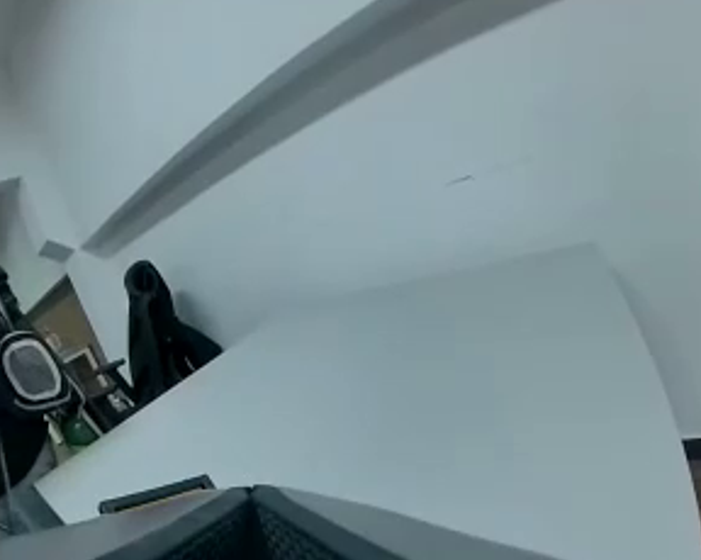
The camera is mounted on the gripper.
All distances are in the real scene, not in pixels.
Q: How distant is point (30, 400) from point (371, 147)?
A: The distance is about 111.2 centimeters.
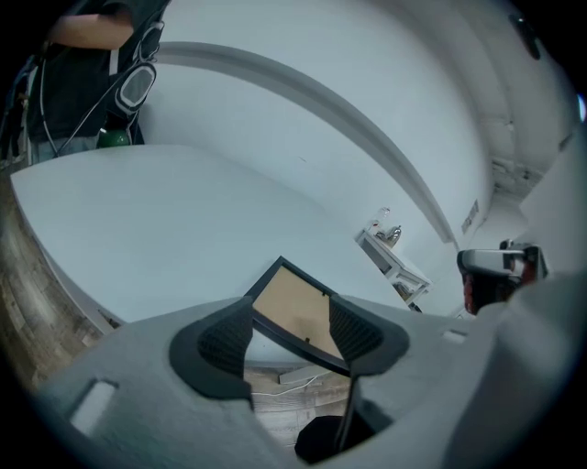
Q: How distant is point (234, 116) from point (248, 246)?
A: The distance is about 105.7 centimeters.
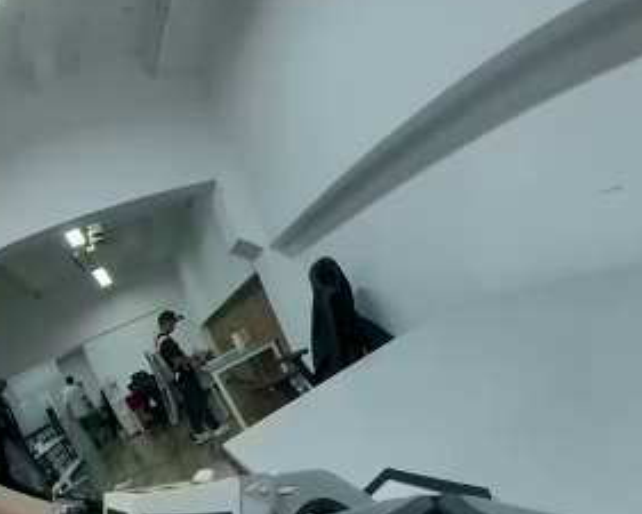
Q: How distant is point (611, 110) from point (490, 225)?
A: The distance is about 57.4 centimeters.
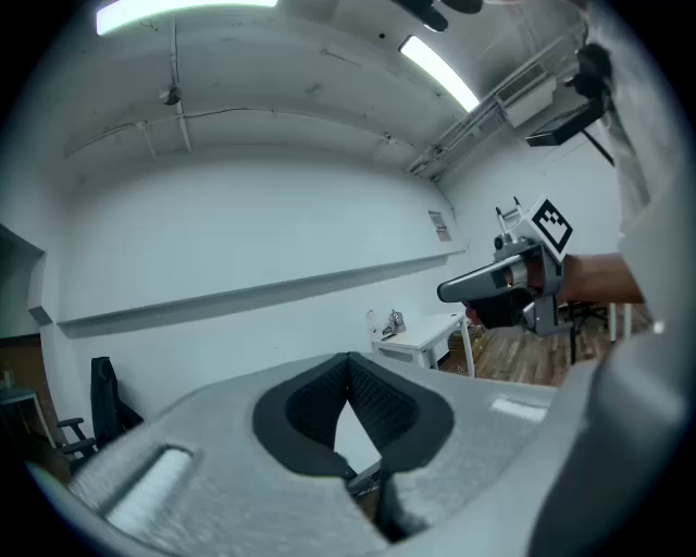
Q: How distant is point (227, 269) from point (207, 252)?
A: The distance is about 21.2 centimeters.
